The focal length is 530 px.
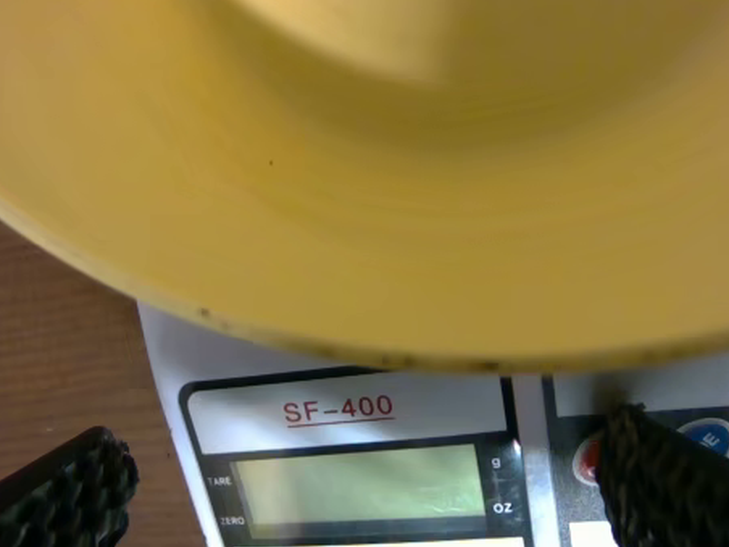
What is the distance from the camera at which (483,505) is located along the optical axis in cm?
10.6

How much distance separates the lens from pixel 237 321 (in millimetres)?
36

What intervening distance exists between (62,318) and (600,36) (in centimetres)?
13.7

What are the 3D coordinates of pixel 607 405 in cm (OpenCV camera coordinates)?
(4.4, 2.4, 9.6)

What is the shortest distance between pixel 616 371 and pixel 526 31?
60 millimetres

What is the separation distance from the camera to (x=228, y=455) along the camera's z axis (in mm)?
112

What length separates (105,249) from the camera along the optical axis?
3.8 cm

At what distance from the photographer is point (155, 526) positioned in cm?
14.2

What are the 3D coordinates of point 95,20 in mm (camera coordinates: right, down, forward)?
(-29, -28, 56)

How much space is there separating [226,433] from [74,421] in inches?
2.31

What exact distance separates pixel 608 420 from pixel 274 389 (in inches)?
2.49

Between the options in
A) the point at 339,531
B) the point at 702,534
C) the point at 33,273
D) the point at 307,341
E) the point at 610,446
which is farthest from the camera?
the point at 33,273

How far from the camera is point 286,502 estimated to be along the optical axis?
4.45 inches

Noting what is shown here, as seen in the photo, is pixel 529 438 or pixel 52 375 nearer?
pixel 529 438

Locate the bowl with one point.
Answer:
(373, 155)

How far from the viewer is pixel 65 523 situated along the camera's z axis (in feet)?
0.262

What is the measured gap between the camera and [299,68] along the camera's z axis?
73mm

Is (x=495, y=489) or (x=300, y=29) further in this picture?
(x=495, y=489)
